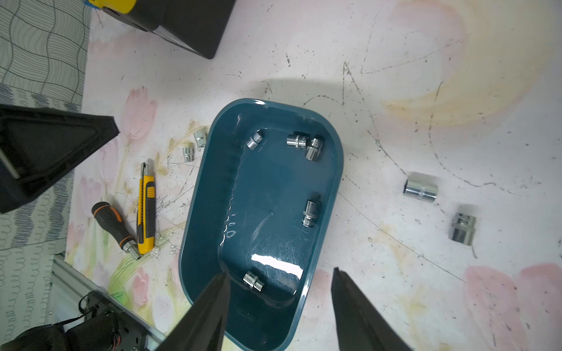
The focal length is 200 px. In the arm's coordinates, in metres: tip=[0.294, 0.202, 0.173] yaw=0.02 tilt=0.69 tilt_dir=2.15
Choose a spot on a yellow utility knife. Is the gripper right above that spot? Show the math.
Yellow utility knife: at (147, 189)
Spot straight below the gripper: (320, 242)
Offset right in the image ≈ -0.332 m
Offset up in the image ≈ 0.050 m
Image right, in the arm's axes = (cos(yaw), sin(yaw)) = (cos(0.02), sin(0.02)) = (1.000, 0.020)
Image up, in the arm's axes = (-sin(yaw), cos(yaw)) = (-0.020, 1.000)
Move = offset right · image right + offset up · image up = -0.332 · (1.000, 0.020) + 0.050 · (-0.020, 1.000) = (-0.333, 0.043) m
New position = tip + move = (0.294, 0.202) + (-0.333, 0.043) = (-0.039, 0.245) m
Length of the move = √((-0.333)² + 0.043²) = 0.336 m
Lined up (within 0.02 m)? 0.336 ≥ 0.02, so no
